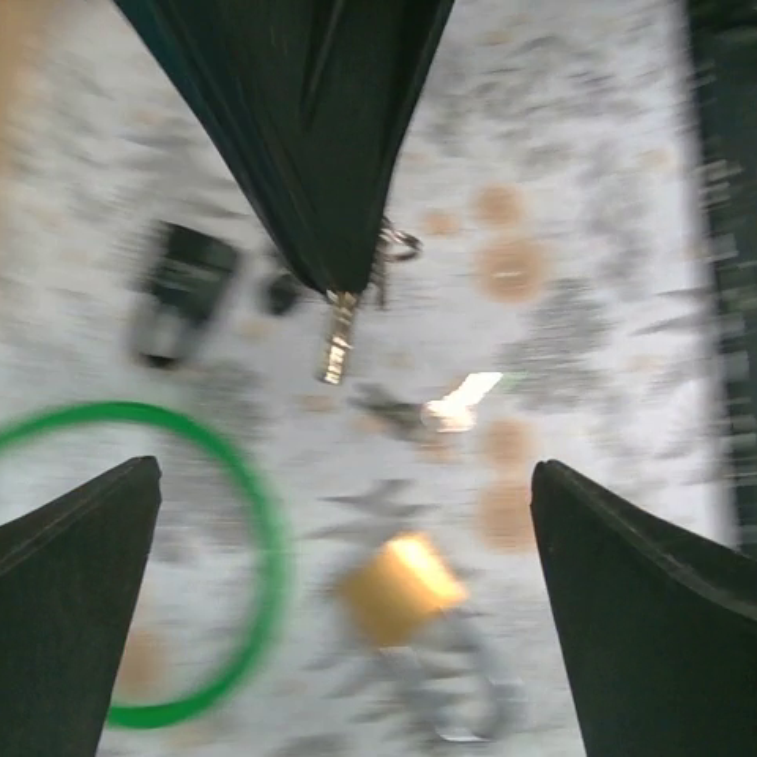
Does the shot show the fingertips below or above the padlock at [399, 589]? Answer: In the shot, the fingertips are above the padlock at [399, 589].
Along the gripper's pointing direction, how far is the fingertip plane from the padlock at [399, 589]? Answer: I'd say 7.0 centimeters.
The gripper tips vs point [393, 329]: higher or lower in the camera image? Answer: In the camera image, the gripper tips appear lower than point [393, 329].
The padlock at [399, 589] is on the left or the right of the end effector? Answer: Right, no doubt.
